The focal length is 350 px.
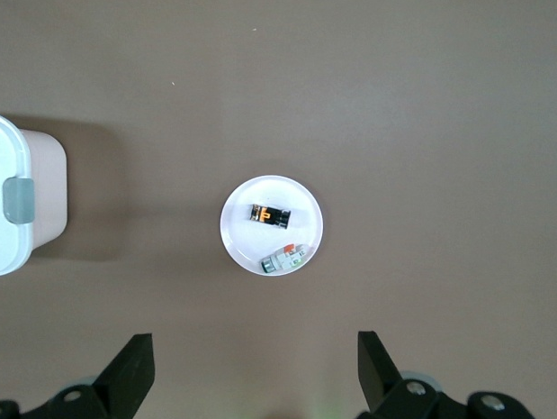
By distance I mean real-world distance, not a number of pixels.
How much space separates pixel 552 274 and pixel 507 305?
9.9cm

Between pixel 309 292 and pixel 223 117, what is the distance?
36.0 cm

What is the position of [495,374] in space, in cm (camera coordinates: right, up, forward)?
(43.2, -32.8, 68.4)

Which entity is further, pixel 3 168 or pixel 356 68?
pixel 356 68

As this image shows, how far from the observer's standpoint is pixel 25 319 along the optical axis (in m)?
0.683

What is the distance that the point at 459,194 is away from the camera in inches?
24.74

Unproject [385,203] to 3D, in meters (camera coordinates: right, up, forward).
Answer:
(0.195, 0.011, 0.634)

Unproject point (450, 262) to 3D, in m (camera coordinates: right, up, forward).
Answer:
(0.322, -0.100, 0.649)

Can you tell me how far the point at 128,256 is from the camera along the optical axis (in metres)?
0.659

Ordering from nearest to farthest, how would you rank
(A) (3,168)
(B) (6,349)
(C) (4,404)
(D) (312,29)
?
(C) (4,404), (A) (3,168), (D) (312,29), (B) (6,349)

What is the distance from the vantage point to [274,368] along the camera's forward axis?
690 millimetres

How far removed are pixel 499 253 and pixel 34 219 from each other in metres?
0.786

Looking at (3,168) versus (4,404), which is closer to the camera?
(4,404)

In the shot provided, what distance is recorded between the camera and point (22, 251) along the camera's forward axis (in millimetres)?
504

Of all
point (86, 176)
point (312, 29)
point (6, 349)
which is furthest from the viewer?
point (6, 349)

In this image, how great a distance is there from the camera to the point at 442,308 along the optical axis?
664 mm

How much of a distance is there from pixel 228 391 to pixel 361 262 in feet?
1.233

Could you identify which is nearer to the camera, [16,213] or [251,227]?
[16,213]

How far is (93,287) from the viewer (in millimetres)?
670

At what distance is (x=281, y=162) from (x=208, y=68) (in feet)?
0.676

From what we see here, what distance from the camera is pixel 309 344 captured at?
680mm

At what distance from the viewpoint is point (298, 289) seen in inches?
26.09

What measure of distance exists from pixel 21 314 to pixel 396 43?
86.7 centimetres
